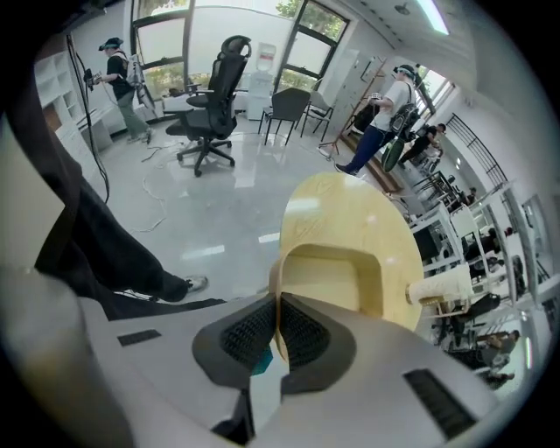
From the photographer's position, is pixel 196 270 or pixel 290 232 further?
pixel 196 270

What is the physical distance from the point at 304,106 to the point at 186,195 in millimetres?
1643

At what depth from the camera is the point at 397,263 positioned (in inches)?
12.42

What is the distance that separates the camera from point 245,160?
143.0 cm

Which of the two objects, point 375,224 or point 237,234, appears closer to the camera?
point 375,224

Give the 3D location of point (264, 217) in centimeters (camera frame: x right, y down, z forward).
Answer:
(-12.8, -8.5, 113.7)

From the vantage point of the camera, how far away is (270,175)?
141.2 cm

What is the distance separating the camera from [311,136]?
226.9 cm

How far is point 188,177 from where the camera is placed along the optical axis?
1.122 metres

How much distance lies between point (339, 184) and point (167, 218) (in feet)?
4.029

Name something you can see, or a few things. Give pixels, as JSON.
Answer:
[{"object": "light paper container", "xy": [337, 281]}]

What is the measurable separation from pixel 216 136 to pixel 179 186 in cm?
58.2

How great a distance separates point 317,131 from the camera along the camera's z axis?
248.6 cm

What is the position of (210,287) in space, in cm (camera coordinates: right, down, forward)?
(-46.3, 40.5, 78.4)

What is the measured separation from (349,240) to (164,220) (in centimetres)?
125.7

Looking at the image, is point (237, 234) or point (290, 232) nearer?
point (290, 232)

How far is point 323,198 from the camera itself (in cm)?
34.4

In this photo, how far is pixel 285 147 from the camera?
179.3 centimetres
